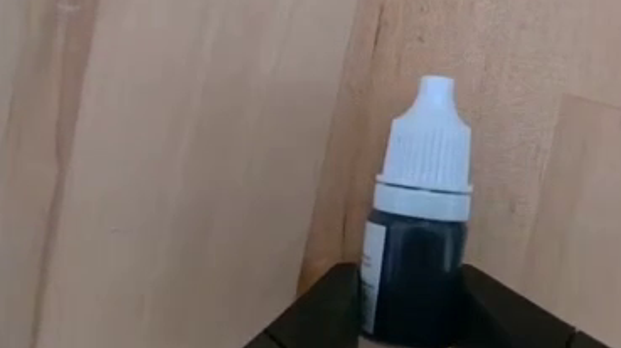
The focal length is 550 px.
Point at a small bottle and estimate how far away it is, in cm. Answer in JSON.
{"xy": [414, 227], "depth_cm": 9.1}
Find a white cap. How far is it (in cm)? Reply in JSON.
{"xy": [423, 182], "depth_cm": 9.1}
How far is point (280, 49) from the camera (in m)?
0.098
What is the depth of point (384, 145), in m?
0.102
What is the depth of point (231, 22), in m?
0.096
